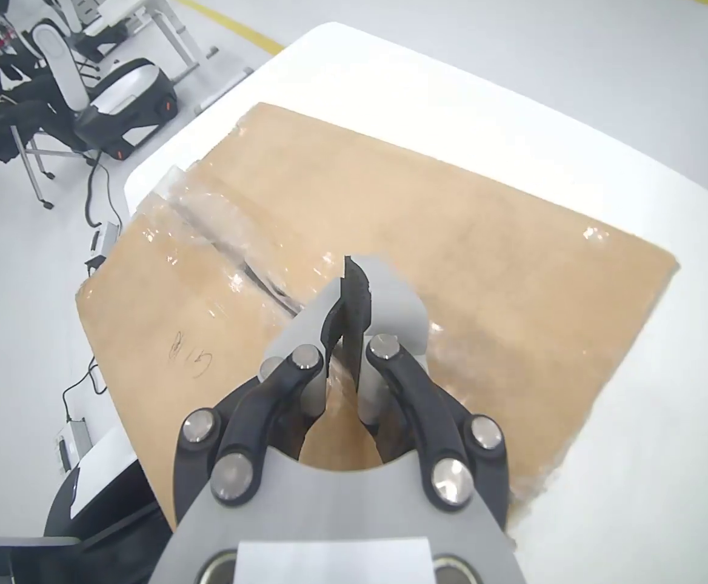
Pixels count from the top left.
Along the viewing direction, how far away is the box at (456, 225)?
Relative to the camera, the box at (456, 225) sits at a depth of 0.148 meters.
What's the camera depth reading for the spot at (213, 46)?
The depth of the spot at (213, 46) is 2.028 meters.
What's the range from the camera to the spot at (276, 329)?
Along the camera's viewing axis, the spot at (276, 329) is 0.157 meters out.
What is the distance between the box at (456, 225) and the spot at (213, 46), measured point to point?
The Euclidean distance from the box at (456, 225) to the spot at (213, 46) measures 2.866 meters.
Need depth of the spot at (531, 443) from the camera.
The spot at (531, 443) has a depth from the camera of 0.106 meters.
